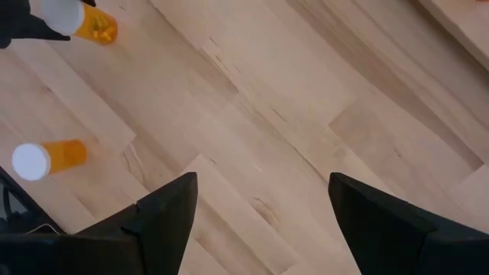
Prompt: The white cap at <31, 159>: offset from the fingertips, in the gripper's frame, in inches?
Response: Move 10.2 inches to the left, 2.6 inches down and 6.4 inches forward.

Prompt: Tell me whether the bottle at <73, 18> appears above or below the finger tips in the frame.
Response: In the frame, the bottle at <73, 18> is above the finger tips.

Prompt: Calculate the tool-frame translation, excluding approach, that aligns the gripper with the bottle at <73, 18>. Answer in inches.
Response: The alignment correction needed for the bottle at <73, 18> in the gripper frame is 7.5 inches to the left and 3.3 inches up.

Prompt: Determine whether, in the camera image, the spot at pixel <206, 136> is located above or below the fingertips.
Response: In the camera image, the spot at pixel <206, 136> is above the fingertips.

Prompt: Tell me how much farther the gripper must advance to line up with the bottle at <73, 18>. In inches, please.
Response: Around 7.4 inches forward.

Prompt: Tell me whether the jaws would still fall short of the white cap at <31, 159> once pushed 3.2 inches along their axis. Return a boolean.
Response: True

